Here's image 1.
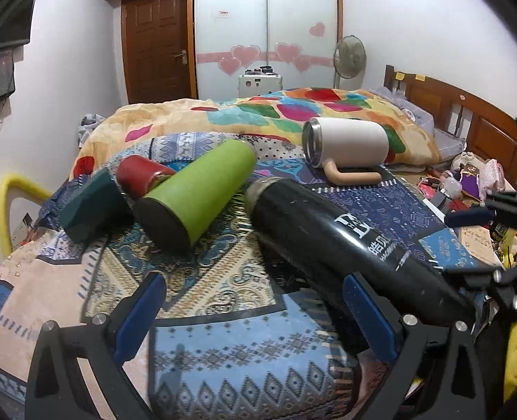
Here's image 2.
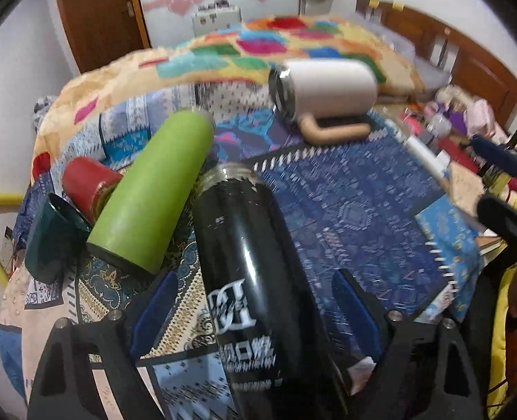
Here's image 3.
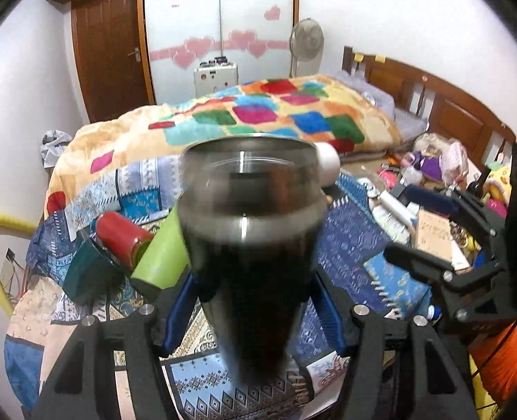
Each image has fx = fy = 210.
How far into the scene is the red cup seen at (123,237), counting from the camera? 245 millimeters or so.
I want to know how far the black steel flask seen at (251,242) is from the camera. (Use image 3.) 72 millimeters from the camera.
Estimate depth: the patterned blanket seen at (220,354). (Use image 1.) The camera is 119 millimeters from the patterned blanket seen at (220,354).
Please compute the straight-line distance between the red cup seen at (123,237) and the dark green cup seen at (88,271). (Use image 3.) roughly 70 millimeters
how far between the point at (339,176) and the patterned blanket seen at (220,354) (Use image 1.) Somewhere around 261 millimeters.
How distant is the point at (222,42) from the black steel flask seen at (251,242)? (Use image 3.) Just about 2197 millimeters.
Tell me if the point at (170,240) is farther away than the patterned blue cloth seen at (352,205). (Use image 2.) Nope
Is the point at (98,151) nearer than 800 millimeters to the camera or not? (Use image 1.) Yep
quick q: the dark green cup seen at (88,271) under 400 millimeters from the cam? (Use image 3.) Yep
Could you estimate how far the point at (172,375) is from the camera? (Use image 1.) 103 millimeters or so.
